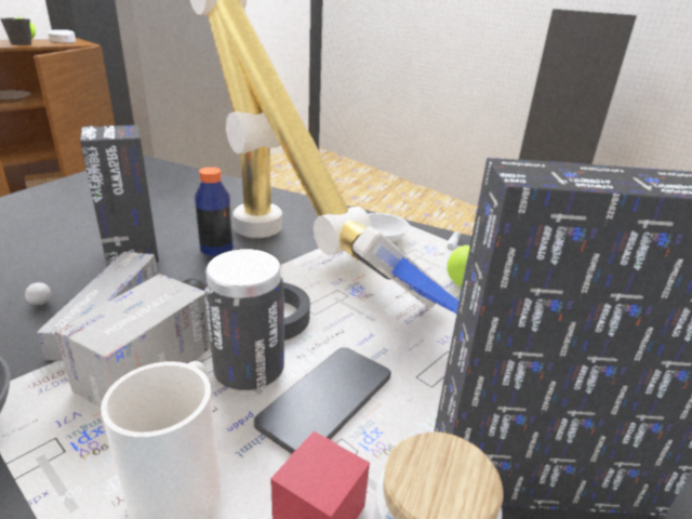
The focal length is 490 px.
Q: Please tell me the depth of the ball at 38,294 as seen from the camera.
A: The depth is 24.3 inches.
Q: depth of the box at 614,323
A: Estimated at 12.6 inches.
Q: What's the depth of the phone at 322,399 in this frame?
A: The phone at 322,399 sits about 19.8 inches away.
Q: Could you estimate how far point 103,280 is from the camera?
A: I'd estimate 24.4 inches.
